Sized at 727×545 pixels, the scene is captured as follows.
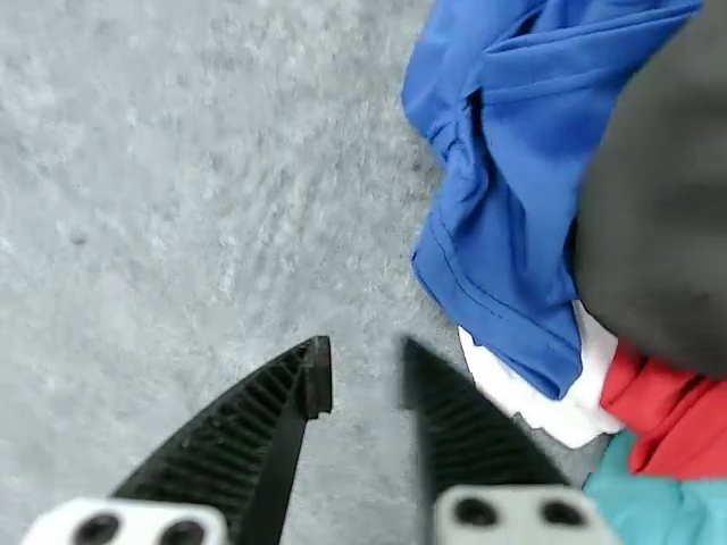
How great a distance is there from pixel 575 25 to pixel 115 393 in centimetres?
23.3

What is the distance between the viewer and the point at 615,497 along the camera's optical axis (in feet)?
0.762

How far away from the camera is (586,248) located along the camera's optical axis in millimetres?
167

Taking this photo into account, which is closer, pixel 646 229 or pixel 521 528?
pixel 521 528

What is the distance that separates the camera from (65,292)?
0.229 m

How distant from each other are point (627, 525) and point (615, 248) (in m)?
0.145

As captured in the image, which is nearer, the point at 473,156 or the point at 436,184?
the point at 473,156

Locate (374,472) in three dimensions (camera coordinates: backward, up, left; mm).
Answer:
(-244, -97, -12)

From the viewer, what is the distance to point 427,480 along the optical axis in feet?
0.272

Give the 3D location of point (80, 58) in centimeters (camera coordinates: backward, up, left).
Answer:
(-21.6, 8.6, 11.2)

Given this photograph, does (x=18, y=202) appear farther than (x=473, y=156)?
Yes

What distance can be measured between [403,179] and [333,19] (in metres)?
0.071

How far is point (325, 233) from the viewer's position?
226mm

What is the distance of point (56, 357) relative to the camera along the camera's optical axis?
23.4 centimetres

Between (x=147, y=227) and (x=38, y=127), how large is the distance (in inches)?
2.39

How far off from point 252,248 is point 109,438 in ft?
0.367

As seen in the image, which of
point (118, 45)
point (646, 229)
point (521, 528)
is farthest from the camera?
point (118, 45)

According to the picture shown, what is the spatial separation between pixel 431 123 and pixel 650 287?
87mm

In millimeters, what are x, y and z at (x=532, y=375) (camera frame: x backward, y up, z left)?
(-198, -41, -70)

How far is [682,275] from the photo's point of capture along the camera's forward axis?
5.78 inches

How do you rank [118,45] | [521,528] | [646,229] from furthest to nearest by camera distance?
1. [118,45]
2. [646,229]
3. [521,528]

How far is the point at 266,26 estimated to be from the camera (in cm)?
21.4

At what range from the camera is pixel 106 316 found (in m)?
0.231
